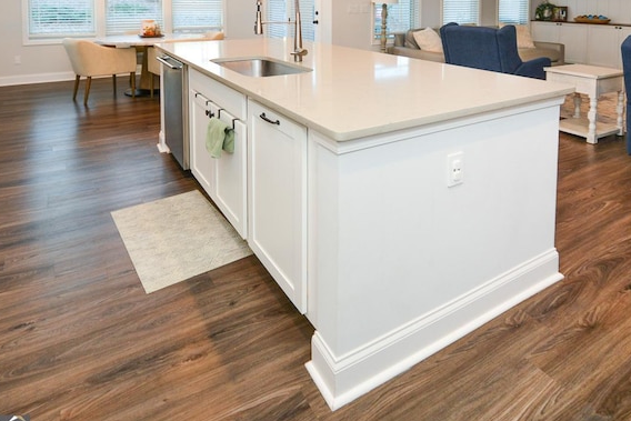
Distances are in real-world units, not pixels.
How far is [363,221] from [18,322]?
1.45 metres

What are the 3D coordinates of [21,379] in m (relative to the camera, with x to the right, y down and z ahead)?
(-0.98, 0.56, 1.78)

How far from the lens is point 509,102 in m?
1.89

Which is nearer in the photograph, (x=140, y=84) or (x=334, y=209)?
(x=334, y=209)

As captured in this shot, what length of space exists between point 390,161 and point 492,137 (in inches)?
20.1

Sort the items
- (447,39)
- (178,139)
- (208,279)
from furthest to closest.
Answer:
(447,39) → (178,139) → (208,279)

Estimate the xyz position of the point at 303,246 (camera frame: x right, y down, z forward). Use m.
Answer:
(-0.04, 0.12, 1.83)

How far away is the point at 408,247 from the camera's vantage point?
179 centimetres

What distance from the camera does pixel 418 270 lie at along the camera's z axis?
1850 mm

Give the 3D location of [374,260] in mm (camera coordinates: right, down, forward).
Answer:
(191, 160, 1711)

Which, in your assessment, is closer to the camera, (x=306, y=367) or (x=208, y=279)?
(x=306, y=367)

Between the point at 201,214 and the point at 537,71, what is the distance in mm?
3911

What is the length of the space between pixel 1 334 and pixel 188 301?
2.29ft

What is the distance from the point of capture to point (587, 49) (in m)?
8.82

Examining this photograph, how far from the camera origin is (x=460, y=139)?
71.6 inches

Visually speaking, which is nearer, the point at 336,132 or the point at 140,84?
the point at 336,132

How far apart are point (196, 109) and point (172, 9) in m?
6.13

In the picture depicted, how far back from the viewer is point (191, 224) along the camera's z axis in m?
3.04

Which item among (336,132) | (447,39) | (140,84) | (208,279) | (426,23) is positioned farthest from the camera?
(426,23)

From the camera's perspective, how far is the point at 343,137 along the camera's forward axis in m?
1.47

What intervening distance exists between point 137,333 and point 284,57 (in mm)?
1881

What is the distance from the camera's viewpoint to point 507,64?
4.97 metres

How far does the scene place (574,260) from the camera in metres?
2.58
